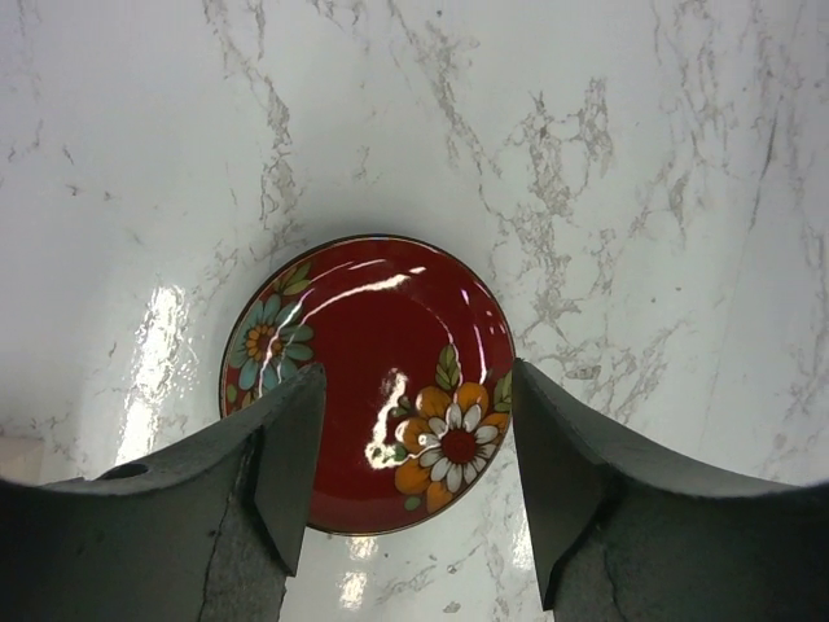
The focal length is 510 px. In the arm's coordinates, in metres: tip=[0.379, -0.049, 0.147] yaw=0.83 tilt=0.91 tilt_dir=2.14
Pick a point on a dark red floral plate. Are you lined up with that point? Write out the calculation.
Dark red floral plate: pixel (368, 376)
Going straight down, the gripper lands at: (344, 345)
Gap right in the image ~ 0.014 m
Gap up in the image ~ -0.017 m
Image right, in the arm's axes = (cos(yaw), sin(yaw)) = (cos(0.83), sin(0.83)) = (0.675, 0.738)
Image up, in the arm's axes = (-sin(yaw), cos(yaw)) = (-0.738, 0.675)
Move = gap right * image right + gap up * image up = 0.014 * (0.675, 0.738) + (-0.017) * (-0.738, 0.675) = (0.022, -0.001) m
New position = tip + move = (0.379, -0.049) + (0.022, -0.001) = (0.401, -0.050) m
Length of the move = sqrt(0.022**2 + (-0.001)**2) = 0.022 m
Lined up (within 0.02 m)? 0.022 >= 0.02, so no
